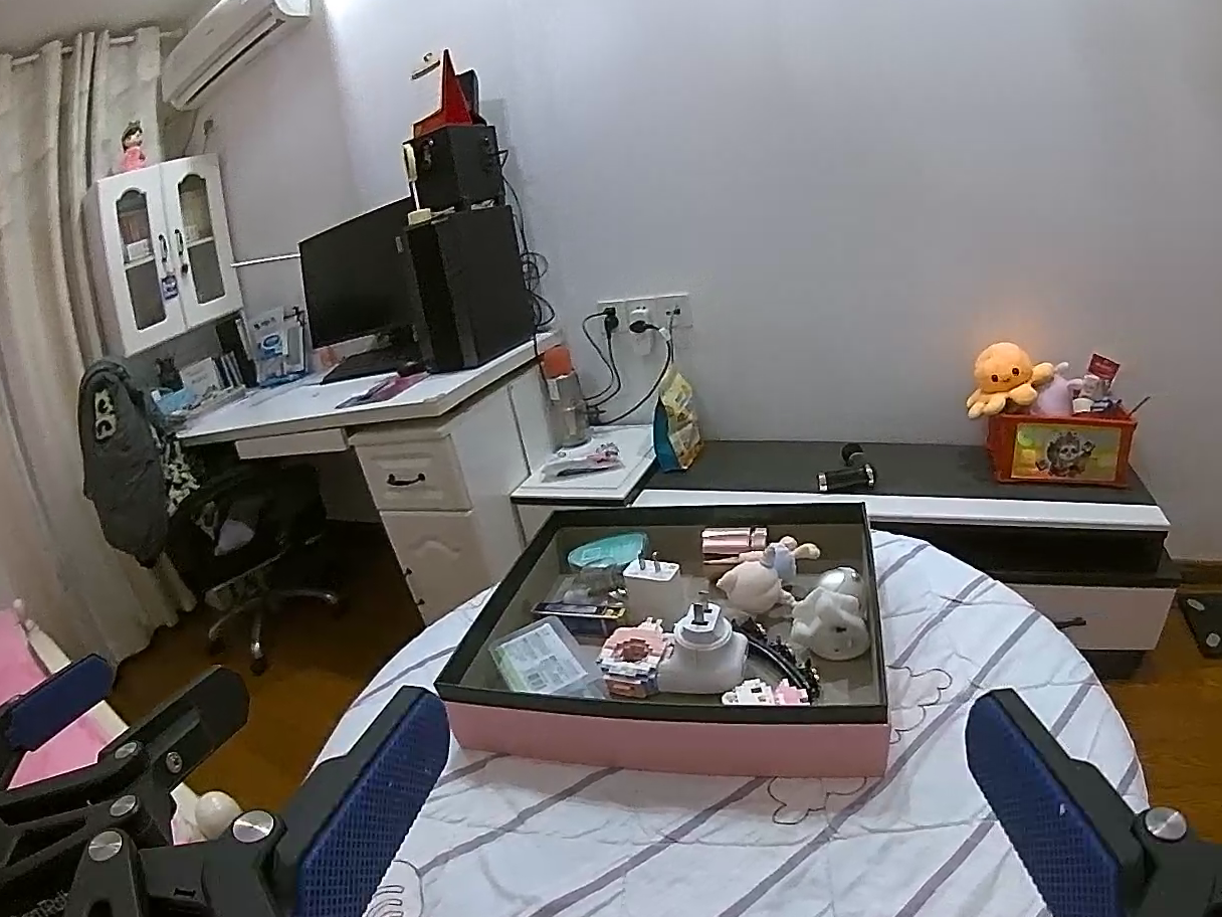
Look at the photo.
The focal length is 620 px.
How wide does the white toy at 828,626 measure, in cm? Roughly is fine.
5cm
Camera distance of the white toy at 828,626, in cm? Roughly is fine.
41cm
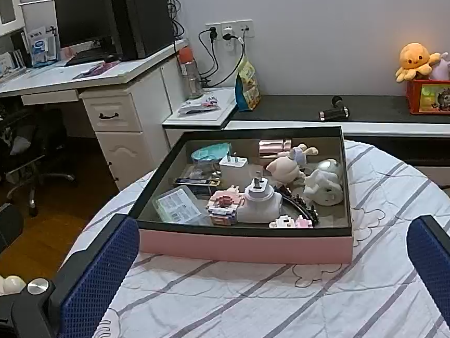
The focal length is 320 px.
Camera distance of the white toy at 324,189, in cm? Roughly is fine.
42cm
